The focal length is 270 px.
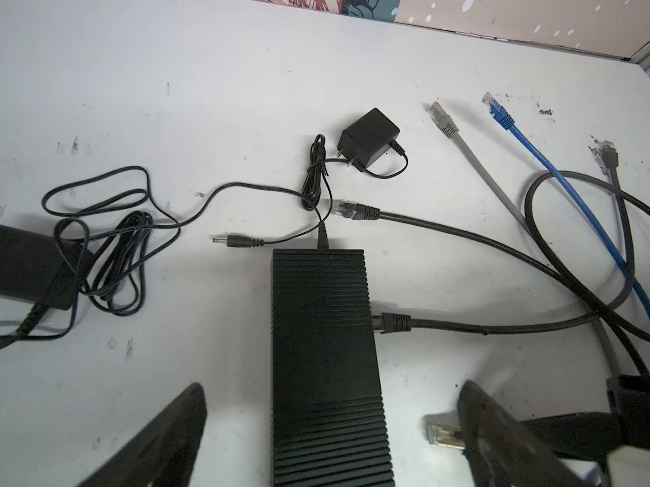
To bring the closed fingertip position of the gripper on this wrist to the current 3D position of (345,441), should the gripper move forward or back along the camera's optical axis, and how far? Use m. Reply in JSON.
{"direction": "forward", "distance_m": 0.059}

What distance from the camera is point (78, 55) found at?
24.5cm

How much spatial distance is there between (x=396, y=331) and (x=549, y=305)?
0.17 metres

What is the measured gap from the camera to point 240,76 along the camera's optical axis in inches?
10.89

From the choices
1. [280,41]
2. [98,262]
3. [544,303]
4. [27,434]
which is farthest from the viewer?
[280,41]

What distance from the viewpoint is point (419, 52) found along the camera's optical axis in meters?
0.36

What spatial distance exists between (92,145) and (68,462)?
0.647 ft

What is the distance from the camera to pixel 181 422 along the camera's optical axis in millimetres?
81

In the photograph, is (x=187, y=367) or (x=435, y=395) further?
(x=435, y=395)

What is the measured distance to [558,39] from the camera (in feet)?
1.62

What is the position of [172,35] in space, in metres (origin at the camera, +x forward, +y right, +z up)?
(0.279, -0.155, 0.199)

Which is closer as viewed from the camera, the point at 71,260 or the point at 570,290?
the point at 71,260

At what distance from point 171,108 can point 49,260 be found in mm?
151

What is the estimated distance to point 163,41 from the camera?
27.3 centimetres

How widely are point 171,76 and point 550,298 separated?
408mm

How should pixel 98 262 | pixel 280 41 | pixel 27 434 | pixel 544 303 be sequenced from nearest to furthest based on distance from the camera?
pixel 27 434
pixel 98 262
pixel 544 303
pixel 280 41

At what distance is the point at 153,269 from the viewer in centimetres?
19.1

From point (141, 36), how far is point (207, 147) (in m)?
0.14

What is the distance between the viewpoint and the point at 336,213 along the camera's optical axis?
238mm

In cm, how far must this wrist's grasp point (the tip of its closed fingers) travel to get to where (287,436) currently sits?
7.5

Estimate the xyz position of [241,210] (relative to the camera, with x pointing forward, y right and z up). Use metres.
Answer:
(0.222, -0.067, 0.025)

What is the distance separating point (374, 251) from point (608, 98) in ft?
1.71

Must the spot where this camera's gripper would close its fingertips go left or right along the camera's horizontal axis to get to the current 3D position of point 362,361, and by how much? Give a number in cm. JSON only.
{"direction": "right", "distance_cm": 2.2}

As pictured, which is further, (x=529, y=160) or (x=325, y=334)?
(x=529, y=160)

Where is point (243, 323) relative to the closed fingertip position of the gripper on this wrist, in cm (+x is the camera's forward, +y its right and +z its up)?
(9.5, -5.7, -0.2)

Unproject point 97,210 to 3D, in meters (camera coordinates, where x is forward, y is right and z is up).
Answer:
(0.194, -0.159, 0.022)

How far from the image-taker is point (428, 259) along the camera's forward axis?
0.24 m
